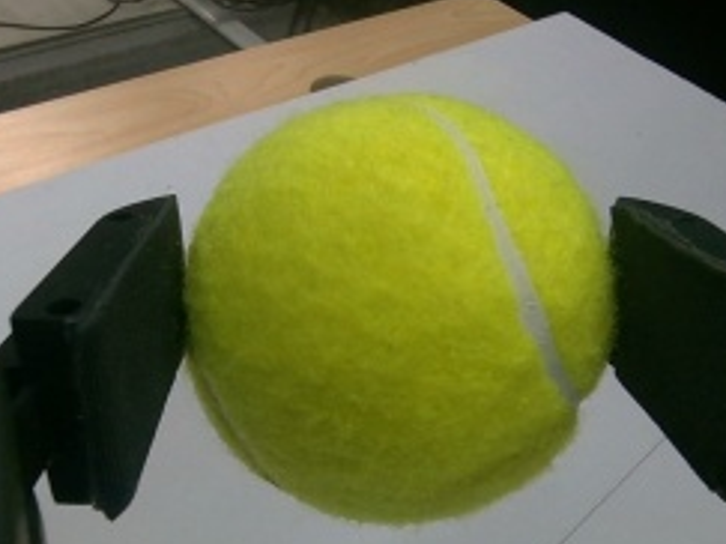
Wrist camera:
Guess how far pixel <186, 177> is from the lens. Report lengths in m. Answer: 0.365 metres
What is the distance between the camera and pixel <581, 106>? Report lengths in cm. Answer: 49.1 centimetres
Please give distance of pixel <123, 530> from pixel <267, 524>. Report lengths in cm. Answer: 5.0 centimetres
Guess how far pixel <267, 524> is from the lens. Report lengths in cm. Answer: 23.3 centimetres
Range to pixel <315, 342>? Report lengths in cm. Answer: 7.5 centimetres
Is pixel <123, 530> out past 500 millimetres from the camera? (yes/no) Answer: No
